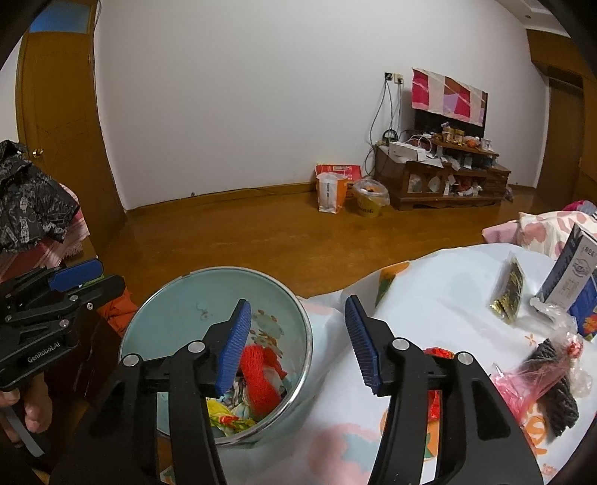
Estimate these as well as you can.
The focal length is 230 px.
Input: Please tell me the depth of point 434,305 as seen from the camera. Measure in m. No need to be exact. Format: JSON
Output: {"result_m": 0.21}
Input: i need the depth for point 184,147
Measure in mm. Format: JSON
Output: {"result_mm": 1631}
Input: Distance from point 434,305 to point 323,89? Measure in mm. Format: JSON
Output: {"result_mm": 1812}
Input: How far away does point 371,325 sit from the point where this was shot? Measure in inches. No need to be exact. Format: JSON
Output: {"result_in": 4}
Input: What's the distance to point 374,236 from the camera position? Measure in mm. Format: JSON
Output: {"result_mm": 1380}
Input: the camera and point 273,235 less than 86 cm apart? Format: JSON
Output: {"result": false}
